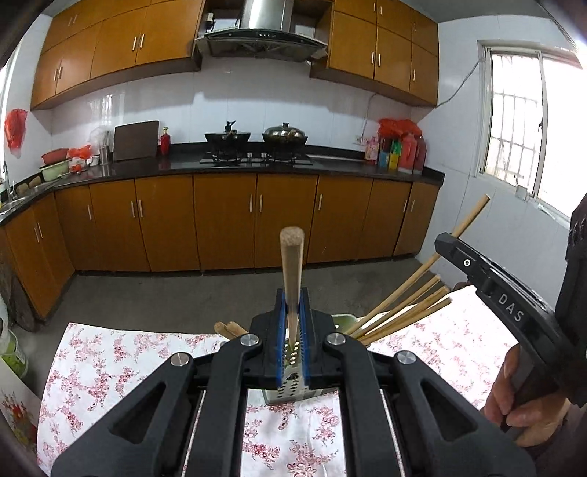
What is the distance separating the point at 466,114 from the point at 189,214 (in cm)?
218.0

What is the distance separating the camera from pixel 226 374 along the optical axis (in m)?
0.061

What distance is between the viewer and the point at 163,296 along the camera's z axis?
124.0 centimetres

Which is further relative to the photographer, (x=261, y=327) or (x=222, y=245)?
(x=222, y=245)

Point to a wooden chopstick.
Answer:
(292, 264)

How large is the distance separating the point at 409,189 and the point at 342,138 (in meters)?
0.725

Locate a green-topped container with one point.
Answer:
(11, 352)

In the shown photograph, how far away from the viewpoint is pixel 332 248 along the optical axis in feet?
5.350

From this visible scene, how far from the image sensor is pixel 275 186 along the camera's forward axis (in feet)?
4.283

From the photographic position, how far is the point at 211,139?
1277mm

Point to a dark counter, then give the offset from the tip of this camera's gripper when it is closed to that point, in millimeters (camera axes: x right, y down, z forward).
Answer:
[257,165], offset (-204, -454, 1117)

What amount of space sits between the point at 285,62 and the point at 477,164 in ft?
5.588

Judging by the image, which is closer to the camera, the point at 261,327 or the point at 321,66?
the point at 261,327

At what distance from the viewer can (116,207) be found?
107.5 cm

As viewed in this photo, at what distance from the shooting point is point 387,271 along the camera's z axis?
1.755 meters

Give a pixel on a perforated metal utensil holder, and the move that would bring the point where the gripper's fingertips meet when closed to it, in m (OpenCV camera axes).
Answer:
[290, 389], offset (-0.003, 0.172, 0.131)

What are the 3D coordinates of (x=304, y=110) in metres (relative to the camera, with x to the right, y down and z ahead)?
(0.092, -1.037, 1.624)

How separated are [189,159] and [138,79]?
0.927m

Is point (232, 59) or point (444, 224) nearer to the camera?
point (232, 59)

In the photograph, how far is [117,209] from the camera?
1079 mm

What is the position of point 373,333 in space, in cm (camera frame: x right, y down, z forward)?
(9.2, 10.9, 23.1)
